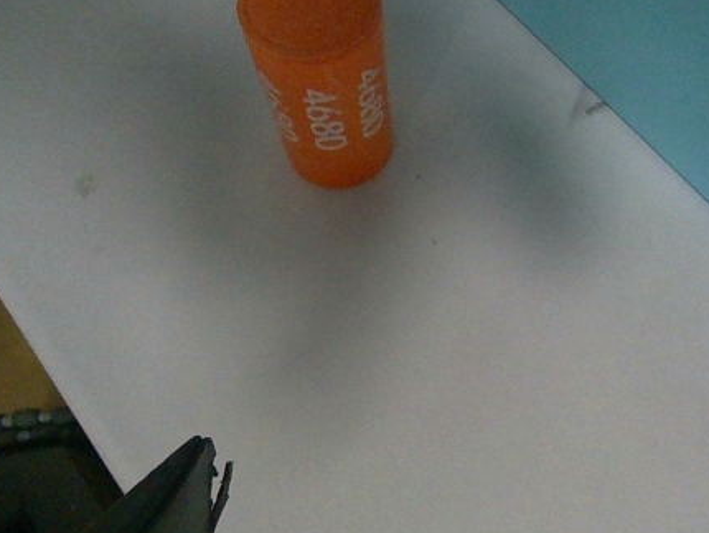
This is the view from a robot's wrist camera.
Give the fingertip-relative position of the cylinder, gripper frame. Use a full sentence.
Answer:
To bring the fingertips to the cylinder, the gripper must move 3.3 centimetres to the left, 3.0 centimetres up and 13.4 centimetres forward.
